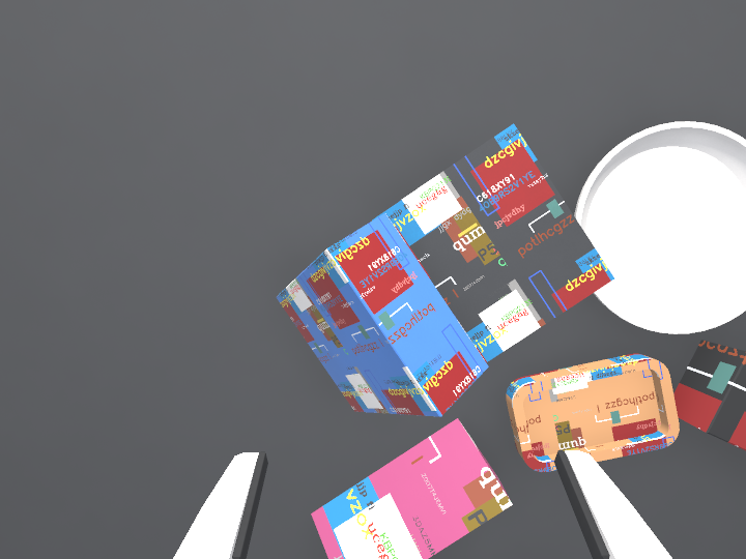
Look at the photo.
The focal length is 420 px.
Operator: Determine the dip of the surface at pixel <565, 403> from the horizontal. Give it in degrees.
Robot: 0
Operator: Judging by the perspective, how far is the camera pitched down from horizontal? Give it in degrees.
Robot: 87
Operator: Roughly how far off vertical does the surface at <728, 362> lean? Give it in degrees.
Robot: 0
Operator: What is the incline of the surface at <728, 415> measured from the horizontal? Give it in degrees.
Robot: 0
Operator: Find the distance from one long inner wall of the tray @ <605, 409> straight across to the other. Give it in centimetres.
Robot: 4.8
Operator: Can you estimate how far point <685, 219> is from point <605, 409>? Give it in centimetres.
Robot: 13.9
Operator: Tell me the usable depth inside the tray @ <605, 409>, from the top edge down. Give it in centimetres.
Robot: 0.8
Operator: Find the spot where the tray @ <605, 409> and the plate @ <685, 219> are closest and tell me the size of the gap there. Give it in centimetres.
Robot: 1.8
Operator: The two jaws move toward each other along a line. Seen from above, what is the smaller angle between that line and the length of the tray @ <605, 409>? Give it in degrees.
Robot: 12
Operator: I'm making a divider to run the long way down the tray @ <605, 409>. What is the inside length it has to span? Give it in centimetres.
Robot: 9.2
